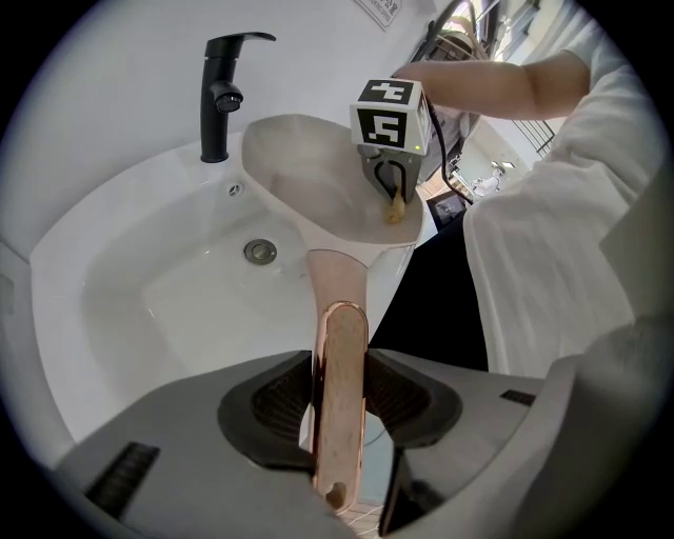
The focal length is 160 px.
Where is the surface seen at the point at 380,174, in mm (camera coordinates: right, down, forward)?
(73, -164, 238)

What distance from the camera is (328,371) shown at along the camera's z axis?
82 millimetres

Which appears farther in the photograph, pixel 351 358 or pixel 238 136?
pixel 238 136

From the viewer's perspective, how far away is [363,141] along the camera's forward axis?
0.160 m

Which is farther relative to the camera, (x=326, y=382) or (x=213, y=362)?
(x=213, y=362)

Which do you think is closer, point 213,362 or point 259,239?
point 213,362

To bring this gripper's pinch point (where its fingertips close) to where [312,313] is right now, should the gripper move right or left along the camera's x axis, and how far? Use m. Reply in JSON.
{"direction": "left", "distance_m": 0.051}

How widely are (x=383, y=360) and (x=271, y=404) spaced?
5.7 centimetres

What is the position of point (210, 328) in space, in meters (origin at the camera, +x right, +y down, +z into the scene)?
(-0.190, 0.086, 0.192)

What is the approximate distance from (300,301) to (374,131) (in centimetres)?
27.0

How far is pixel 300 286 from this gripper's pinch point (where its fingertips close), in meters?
0.193

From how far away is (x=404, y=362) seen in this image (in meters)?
0.069

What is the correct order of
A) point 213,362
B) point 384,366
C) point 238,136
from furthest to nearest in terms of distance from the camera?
point 238,136, point 213,362, point 384,366

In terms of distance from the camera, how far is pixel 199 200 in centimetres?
17.2

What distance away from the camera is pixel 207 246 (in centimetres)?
23.4

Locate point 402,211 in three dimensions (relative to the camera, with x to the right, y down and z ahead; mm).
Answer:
(116, -107, 260)

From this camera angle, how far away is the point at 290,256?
31.1cm

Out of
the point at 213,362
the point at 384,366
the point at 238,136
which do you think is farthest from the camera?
the point at 238,136

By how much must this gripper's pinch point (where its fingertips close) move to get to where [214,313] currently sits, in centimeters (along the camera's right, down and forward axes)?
(-19.8, 1.1, 9.6)

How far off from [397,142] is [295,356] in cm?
22.7

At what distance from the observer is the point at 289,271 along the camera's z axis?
0.966ft

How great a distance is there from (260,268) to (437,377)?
291 mm

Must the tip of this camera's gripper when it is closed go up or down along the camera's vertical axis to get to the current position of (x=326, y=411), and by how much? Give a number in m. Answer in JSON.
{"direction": "down", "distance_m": 0.024}

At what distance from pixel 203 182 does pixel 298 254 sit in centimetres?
20.7

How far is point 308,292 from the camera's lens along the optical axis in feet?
0.936

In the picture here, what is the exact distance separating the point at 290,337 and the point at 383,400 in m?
0.198

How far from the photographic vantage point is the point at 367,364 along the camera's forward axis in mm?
87
